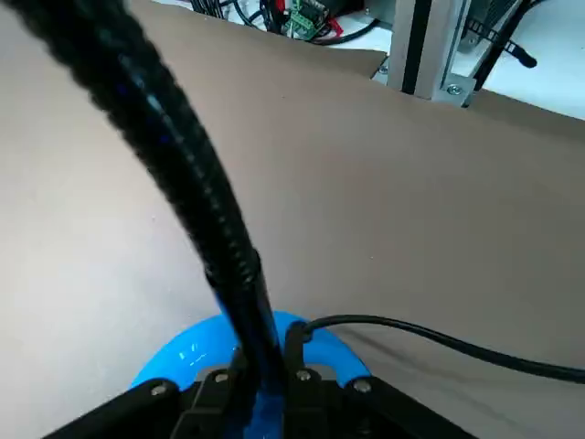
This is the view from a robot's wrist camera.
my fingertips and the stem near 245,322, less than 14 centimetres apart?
yes

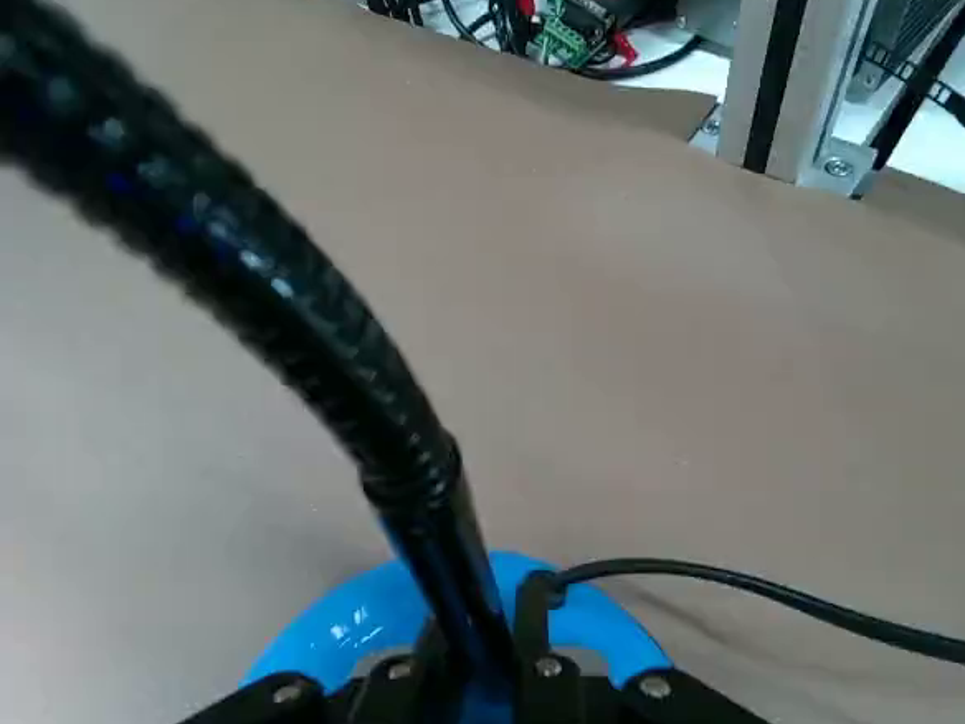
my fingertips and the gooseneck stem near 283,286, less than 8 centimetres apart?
no

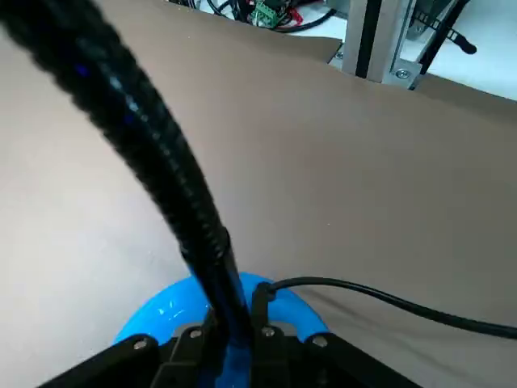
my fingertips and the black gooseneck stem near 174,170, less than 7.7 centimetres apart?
no

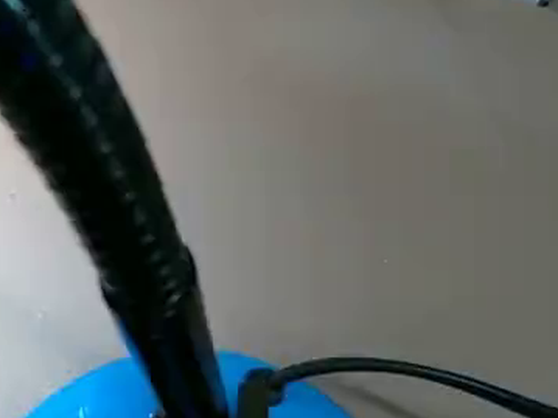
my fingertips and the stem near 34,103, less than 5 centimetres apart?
no

